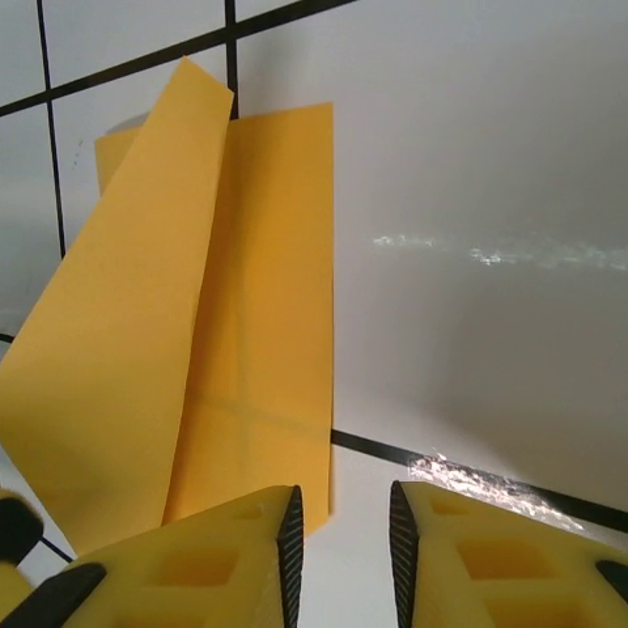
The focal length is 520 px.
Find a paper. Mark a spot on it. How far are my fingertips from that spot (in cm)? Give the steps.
Where the fingertips would meet: pixel (347, 510), depth ≈ 9.3 cm
Paper: pixel (151, 398), depth ≈ 14.2 cm
Forward = object depth − fingertip depth = 14.2 − 9.3 = 4.9 cm
Right of the fingertips ≈ -5.3 cm
Down from the fingertips ≈ -1.3 cm
Distance = √(forward² + right² + down²) = √(4.9² + (-5.3)² + (-1.3)²) = 7.3 cm
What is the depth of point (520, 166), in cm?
9.2
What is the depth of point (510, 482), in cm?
10.2
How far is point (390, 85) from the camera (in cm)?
10.5
